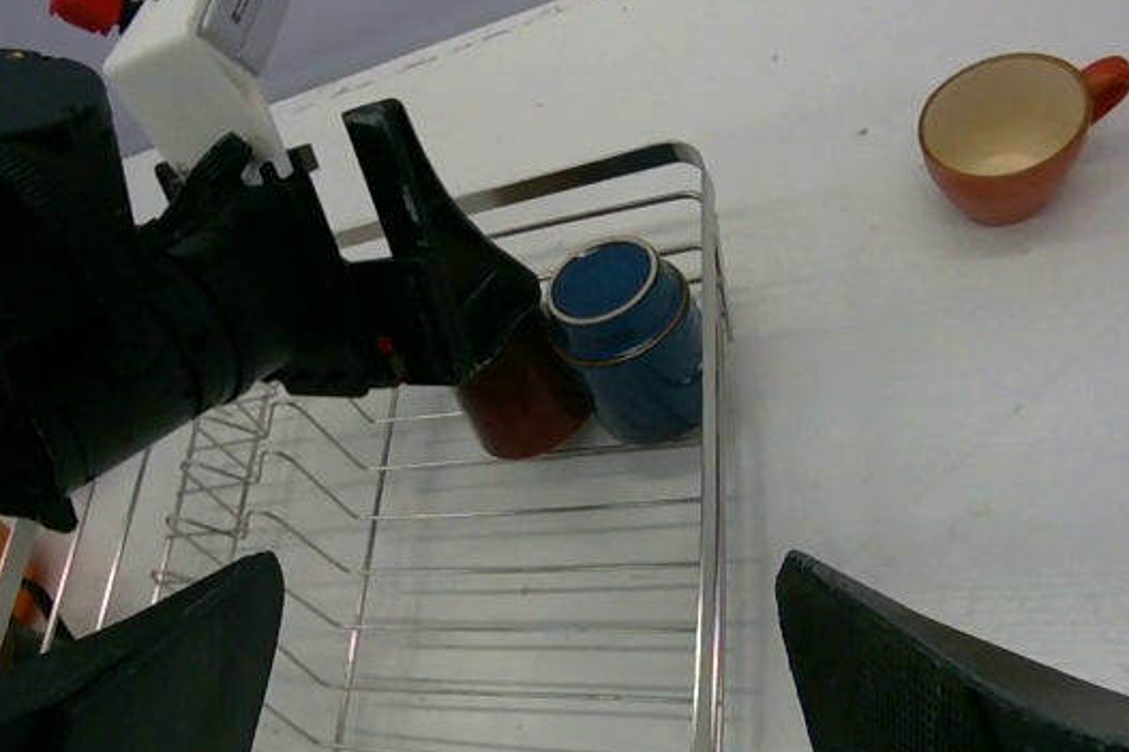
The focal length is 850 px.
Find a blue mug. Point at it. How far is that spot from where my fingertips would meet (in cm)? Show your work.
Where the fingertips would meet: at (523, 549), depth ≈ 14.9 cm
Blue mug: at (626, 316), depth ≈ 33.9 cm
Forward = object depth - fingertip depth = 33.9 - 14.9 = 19.0 cm
Right of the fingertips ≈ 4.0 cm
Down from the fingertips ≈ -7.1 cm
Total distance = √(forward² + right² + down²) = √(19.0² + 4.0² + (-7.1)²) = 20.7 cm
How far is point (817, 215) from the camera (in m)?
0.44
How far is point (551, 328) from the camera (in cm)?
36.9
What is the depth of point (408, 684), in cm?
44.8
